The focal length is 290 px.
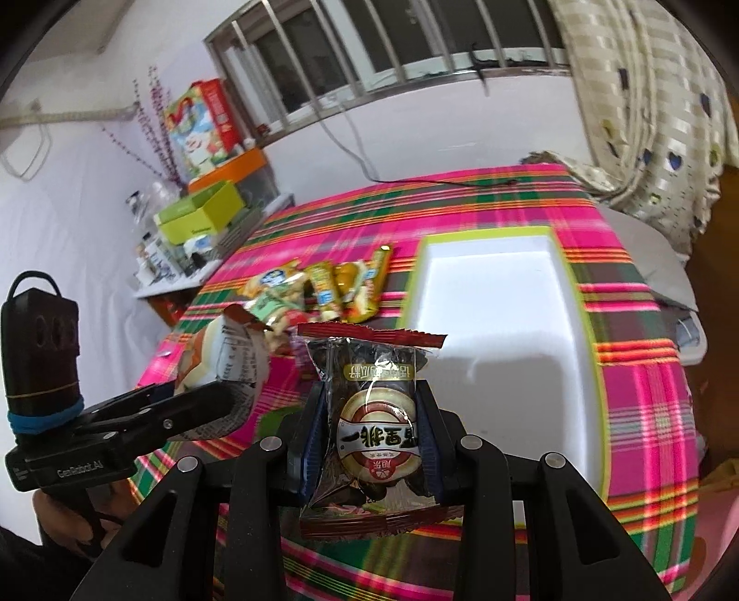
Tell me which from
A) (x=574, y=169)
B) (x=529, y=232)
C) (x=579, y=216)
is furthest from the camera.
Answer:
(x=574, y=169)

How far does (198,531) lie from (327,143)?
950 millimetres

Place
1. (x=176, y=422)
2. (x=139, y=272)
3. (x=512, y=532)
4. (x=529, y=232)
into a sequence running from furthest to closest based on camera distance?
(x=139, y=272), (x=529, y=232), (x=176, y=422), (x=512, y=532)

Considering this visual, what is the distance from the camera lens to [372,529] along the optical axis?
0.250ft

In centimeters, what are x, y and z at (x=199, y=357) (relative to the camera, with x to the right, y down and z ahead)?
(-9.2, 2.3, 13.4)

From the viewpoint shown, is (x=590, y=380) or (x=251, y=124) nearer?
(x=590, y=380)

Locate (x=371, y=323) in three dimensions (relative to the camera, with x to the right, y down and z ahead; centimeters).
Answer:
(0.3, 1.0, 29.9)

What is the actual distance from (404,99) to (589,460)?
84.2 centimetres

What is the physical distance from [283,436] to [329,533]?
3.8 cm

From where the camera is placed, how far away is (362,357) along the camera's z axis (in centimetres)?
11.1

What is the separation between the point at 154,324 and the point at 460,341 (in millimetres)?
1397

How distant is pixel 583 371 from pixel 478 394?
88mm

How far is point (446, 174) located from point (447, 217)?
21.1cm

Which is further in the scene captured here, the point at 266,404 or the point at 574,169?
the point at 574,169

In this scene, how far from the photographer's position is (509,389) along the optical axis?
0.627ft

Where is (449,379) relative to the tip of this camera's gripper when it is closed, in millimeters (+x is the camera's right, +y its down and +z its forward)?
(64, 16, 89)

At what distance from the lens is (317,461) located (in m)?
0.082

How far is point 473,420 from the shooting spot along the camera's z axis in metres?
0.186

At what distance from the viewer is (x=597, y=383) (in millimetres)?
139

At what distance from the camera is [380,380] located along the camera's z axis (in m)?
0.107

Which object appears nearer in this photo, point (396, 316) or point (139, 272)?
point (396, 316)

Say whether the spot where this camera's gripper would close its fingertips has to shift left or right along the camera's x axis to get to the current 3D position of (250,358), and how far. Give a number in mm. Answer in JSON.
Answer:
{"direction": "left", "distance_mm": 67}

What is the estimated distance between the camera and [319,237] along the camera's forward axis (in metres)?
0.509

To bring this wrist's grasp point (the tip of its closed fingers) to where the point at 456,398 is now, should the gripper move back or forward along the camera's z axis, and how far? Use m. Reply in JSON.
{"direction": "forward", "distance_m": 0.075}

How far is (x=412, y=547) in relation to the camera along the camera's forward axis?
0.137 m

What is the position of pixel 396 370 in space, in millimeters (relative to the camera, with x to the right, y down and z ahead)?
(11, 22, 110)

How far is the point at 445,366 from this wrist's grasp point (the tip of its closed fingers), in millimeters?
117
